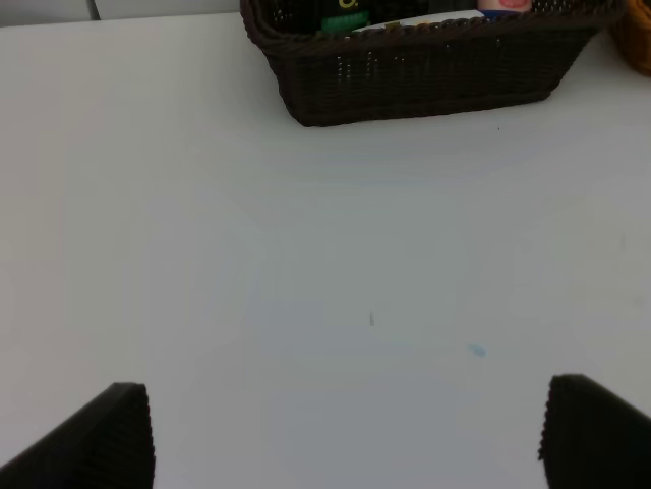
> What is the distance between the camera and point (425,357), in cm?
40.5cm
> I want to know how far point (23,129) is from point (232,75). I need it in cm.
18.3cm
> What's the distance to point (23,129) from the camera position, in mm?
522mm
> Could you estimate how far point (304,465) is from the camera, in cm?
36.2cm
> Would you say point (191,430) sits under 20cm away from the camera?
no
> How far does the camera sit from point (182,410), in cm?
38.1cm
